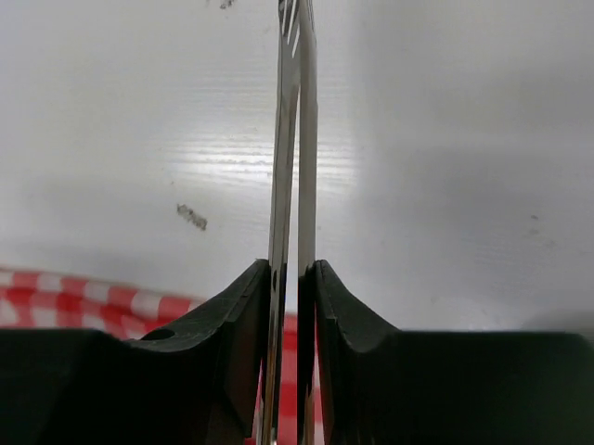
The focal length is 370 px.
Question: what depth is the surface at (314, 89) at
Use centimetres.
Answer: Roughly 26.5 centimetres from the viewpoint.

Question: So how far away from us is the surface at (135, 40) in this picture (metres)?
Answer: The surface at (135, 40) sits about 0.291 metres away.

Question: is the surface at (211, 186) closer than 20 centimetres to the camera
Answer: no

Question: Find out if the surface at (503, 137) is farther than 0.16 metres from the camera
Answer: yes

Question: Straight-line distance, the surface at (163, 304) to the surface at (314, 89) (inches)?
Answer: Approximately 8.8 inches.

